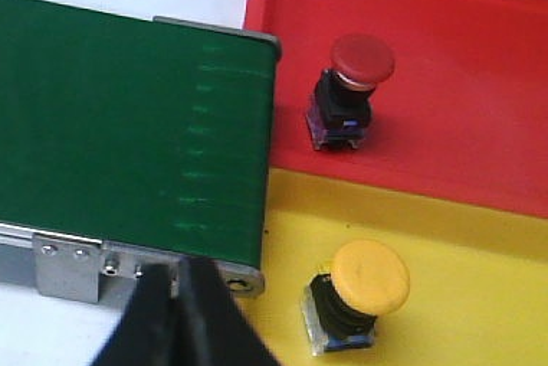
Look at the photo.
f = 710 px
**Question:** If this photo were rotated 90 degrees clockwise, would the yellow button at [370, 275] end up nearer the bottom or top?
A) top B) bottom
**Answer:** B) bottom

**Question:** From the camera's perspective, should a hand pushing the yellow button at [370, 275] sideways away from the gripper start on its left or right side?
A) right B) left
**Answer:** B) left

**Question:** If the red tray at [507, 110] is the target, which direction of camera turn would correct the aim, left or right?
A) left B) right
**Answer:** B) right

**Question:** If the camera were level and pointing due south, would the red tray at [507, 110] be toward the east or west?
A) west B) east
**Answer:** A) west

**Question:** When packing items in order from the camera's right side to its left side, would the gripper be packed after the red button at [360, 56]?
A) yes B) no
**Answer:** A) yes

